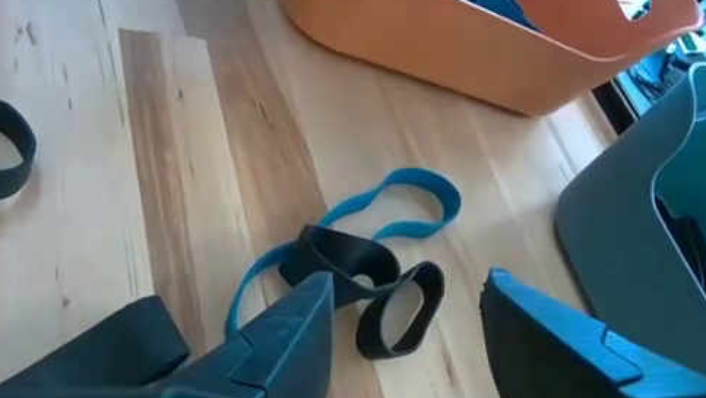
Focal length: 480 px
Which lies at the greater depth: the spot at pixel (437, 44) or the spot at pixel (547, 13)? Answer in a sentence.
The spot at pixel (547, 13) is the more distant one.
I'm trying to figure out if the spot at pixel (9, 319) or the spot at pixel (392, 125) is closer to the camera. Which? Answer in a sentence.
The spot at pixel (9, 319) is in front.
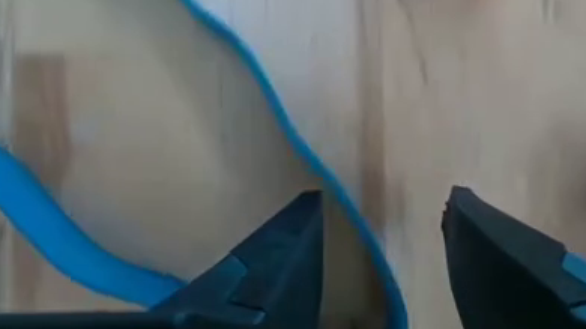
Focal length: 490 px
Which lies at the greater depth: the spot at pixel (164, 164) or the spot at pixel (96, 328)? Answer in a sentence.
The spot at pixel (164, 164) is the more distant one.
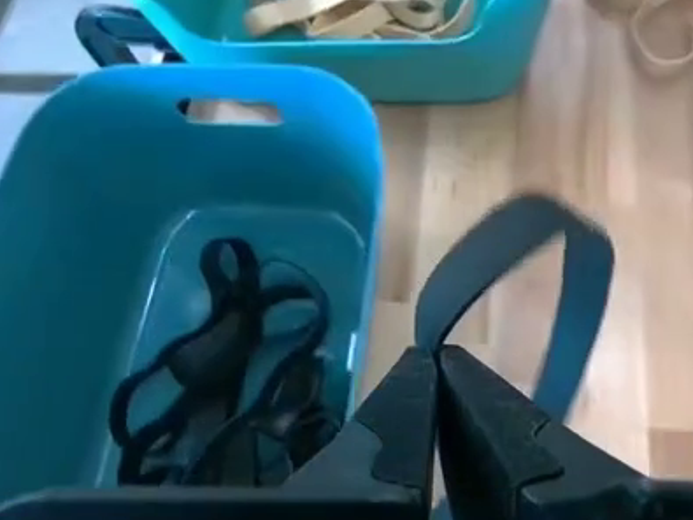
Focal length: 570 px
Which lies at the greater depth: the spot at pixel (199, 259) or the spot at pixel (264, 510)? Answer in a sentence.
The spot at pixel (199, 259) is the more distant one.
